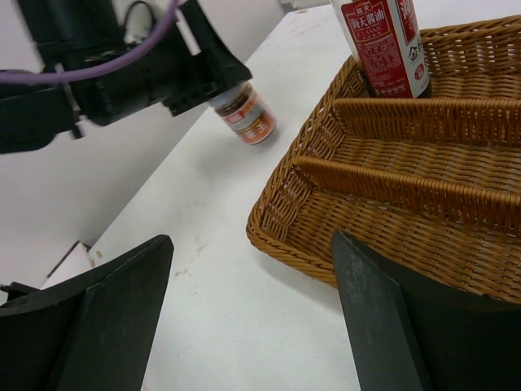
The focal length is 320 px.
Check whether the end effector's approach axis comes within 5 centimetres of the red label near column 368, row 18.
No.
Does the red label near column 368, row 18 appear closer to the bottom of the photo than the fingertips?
No.
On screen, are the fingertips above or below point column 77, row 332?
Above.
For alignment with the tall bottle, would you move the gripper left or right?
Right.
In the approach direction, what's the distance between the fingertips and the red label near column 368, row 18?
21.0 centimetres.
